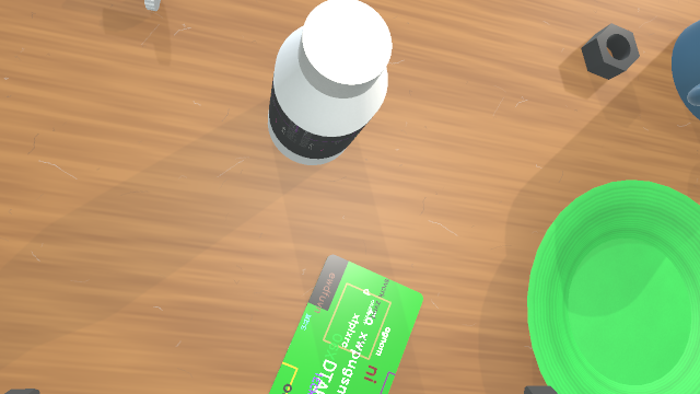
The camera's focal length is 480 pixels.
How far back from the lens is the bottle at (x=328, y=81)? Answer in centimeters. 15.4 centimeters
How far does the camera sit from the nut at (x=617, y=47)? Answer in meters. 0.285 meters
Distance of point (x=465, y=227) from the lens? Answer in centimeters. 25.4 centimeters
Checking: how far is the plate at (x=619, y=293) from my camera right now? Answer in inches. 10.4 inches
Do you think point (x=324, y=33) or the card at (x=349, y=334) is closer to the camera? Point (x=324, y=33)
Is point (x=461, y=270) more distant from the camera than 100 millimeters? Yes
